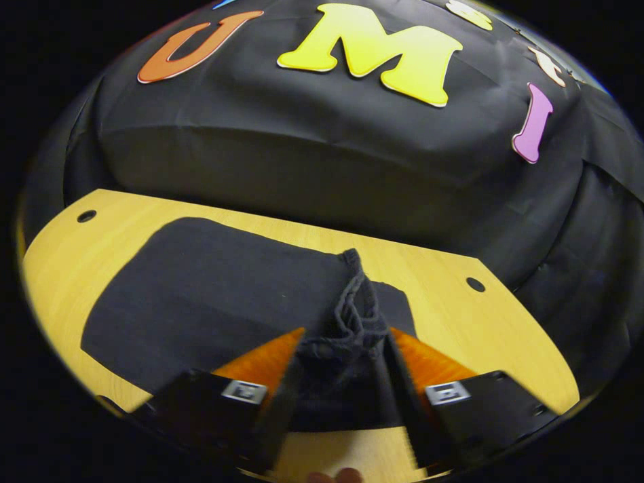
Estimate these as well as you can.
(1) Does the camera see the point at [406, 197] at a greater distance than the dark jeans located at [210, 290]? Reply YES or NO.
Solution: YES
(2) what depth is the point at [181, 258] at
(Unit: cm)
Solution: approximately 21.6 cm
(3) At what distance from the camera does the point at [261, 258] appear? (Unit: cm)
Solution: approximately 25.1 cm
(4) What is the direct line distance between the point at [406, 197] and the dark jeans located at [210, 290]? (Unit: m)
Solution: approximately 0.349 m
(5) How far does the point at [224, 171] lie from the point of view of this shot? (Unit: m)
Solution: approximately 0.333 m
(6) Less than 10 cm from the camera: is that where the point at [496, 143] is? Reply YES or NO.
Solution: NO
